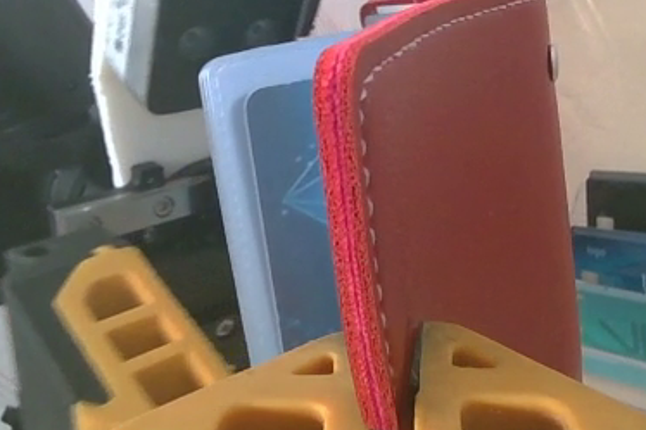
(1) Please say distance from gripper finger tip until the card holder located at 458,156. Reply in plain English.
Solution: I estimate 1.3 inches.
